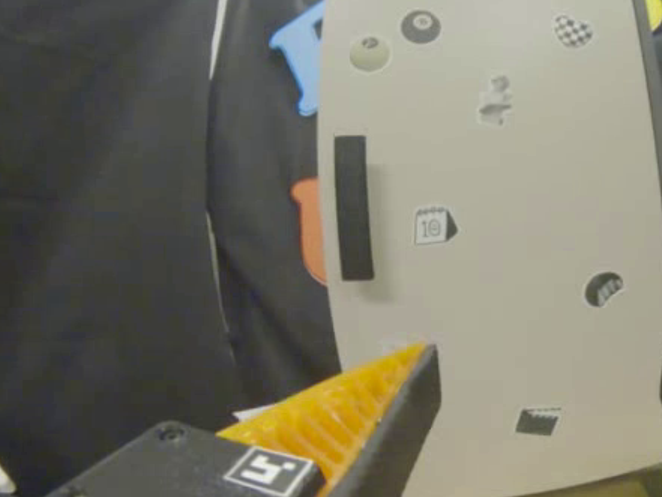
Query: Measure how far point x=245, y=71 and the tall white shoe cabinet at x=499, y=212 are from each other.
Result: 101.9 centimetres.
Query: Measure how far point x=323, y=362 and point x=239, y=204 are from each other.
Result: 47.8 centimetres.
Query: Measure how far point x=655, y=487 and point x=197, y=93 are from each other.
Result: 138.3 centimetres.
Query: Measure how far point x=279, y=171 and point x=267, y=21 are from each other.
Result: 49.0 centimetres.
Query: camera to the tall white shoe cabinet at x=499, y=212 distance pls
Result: 44.0 centimetres.
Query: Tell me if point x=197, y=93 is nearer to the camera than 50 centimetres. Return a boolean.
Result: False
